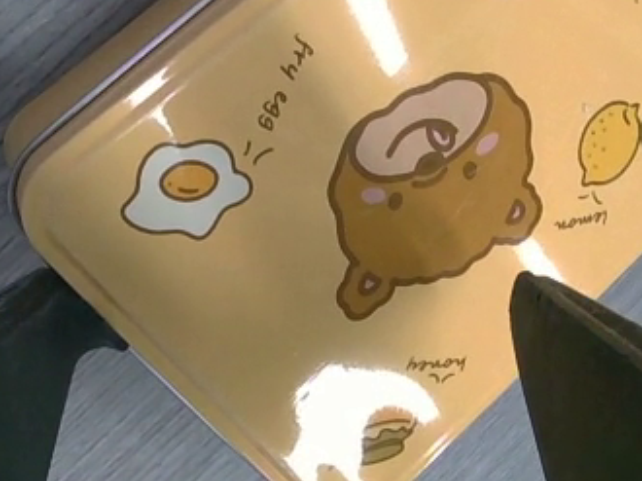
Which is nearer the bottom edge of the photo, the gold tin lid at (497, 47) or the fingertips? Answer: The fingertips.
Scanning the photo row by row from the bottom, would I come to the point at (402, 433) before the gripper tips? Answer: Yes.
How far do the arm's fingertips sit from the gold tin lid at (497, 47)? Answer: 64 mm.
